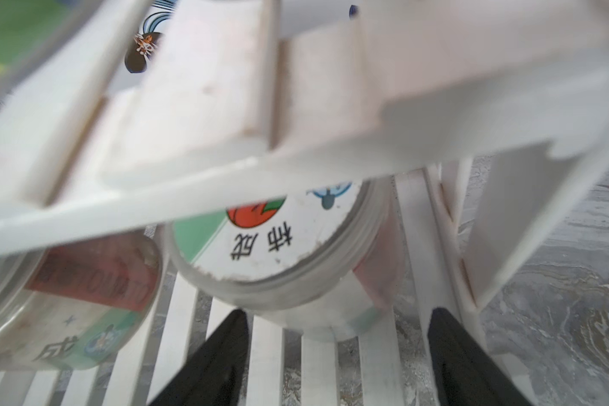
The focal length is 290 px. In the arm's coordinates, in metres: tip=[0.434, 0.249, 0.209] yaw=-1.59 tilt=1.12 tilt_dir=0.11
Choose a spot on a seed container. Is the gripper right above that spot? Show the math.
Seed container: pixel (281, 249)
Where the gripper would land: (375, 347)
Error right in the image ≈ -0.005 m
Error up in the image ≈ 0.011 m
Image right, in the arm's axes = (cos(yaw), sin(yaw)) = (cos(-1.59), sin(-1.59)) = (-0.019, -1.000)
Image up, in the arm's axes = (-sin(yaw), cos(yaw)) = (1.000, -0.019)
Move = error right × image right + error up × image up = -0.005 × (-0.019, -1.000) + 0.011 × (1.000, -0.019) = (0.011, 0.005) m
New position = tip + move = (0.434, 0.249) + (0.011, 0.005) = (0.445, 0.254) m
Distance to move = √(0.011² + 0.005²) = 0.012 m
Lined up (within 0.02 m)? 0.012 < 0.02, so yes
